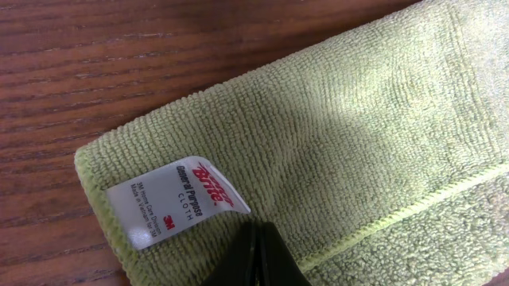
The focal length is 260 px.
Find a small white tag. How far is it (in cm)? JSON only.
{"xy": [177, 195], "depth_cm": 8.8}
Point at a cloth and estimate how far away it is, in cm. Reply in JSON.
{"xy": [352, 135], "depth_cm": 10.2}
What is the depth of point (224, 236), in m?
0.090
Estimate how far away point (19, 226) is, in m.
0.089
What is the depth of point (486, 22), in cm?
11.6
